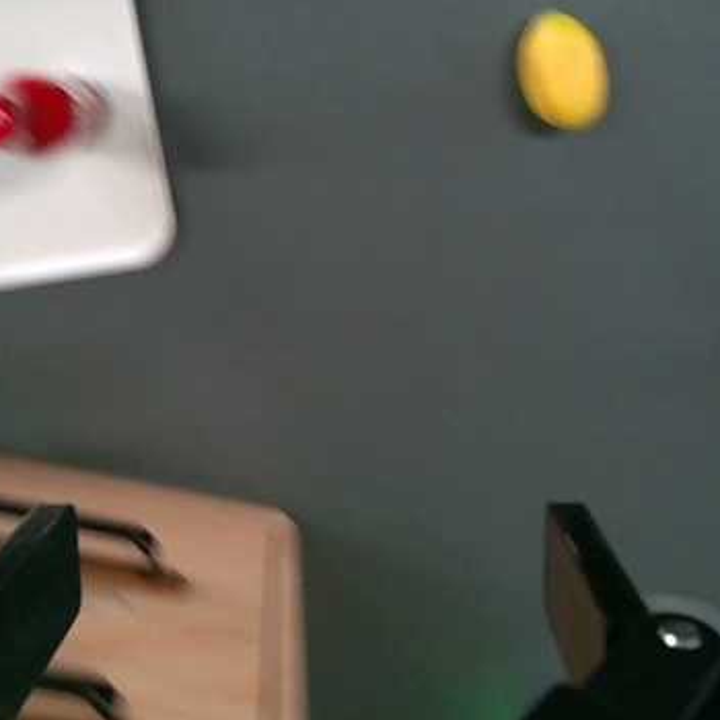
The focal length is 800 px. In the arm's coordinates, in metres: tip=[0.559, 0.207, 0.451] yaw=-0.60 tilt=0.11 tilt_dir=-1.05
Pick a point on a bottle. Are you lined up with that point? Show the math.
Bottle: pixel (29, 116)
Spot straight below the gripper: (283, 213)
Error right in the image ≈ -0.135 m
Error up in the image ≈ 0.077 m
Image right, in the arm's axes = (cos(yaw), sin(yaw)) = (cos(-0.60), sin(-0.60)) = (0.825, -0.565)
Image up, in the arm's axes = (-sin(yaw), cos(yaw)) = (0.565, 0.825)
Move = error right * image right + error up * image up = -0.135 * (0.825, -0.565) + 0.077 * (0.565, 0.825) = (-0.068, 0.140) m
New position = tip + move = (0.559, 0.207) + (-0.068, 0.140) = (0.491, 0.347) m
Distance to move = sqrt((-0.068)^2 + 0.140^2) = 0.156 m
Lined up (within 0.02 m)? 0.156 >= 0.02, so no
